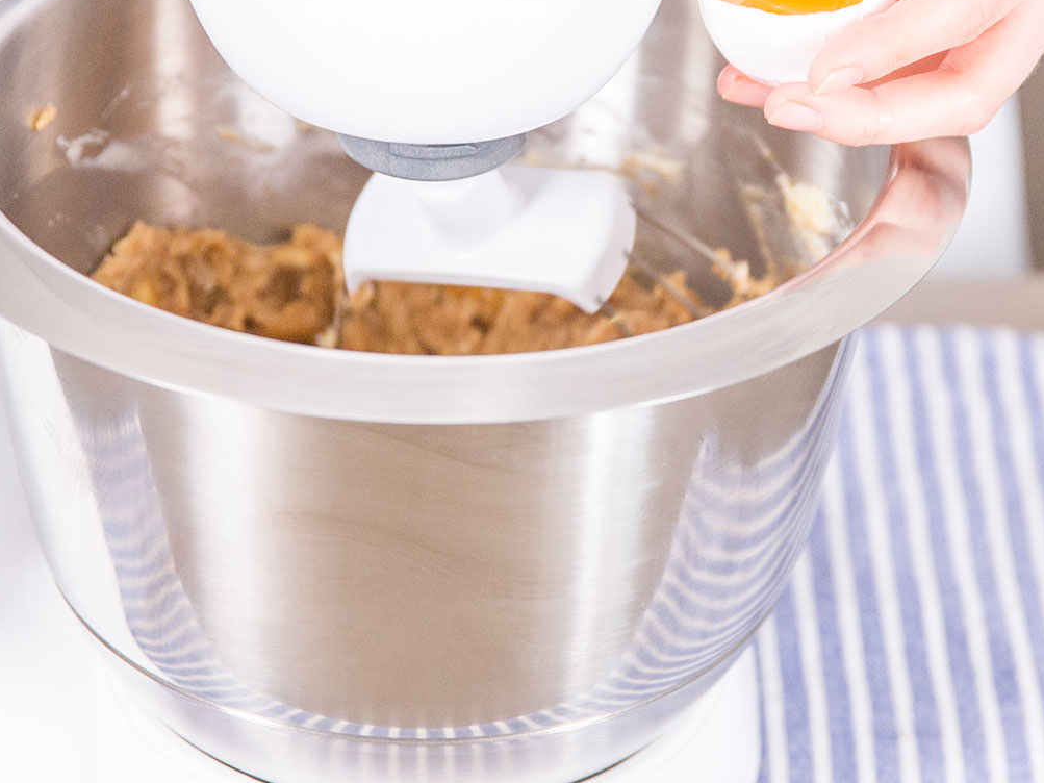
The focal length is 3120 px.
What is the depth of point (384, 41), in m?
0.65
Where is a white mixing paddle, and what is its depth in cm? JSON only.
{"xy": [495, 232], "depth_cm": 77.0}
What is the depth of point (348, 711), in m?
0.75
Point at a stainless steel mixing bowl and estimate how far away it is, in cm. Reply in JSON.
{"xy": [398, 471], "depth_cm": 69.6}
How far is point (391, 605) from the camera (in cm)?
72.5
